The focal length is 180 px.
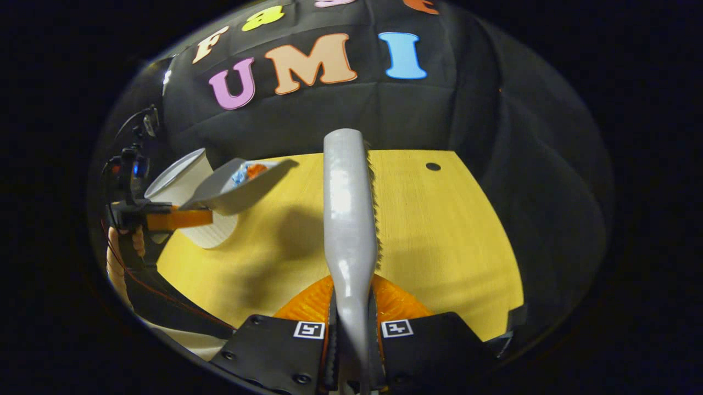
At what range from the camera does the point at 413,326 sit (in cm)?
6.0

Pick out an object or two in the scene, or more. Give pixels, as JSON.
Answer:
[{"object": "small broom", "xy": [347, 208]}, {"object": "yellow tabletop", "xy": [439, 230]}]

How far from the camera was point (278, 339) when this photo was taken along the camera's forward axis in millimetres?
52

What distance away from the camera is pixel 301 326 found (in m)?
0.06
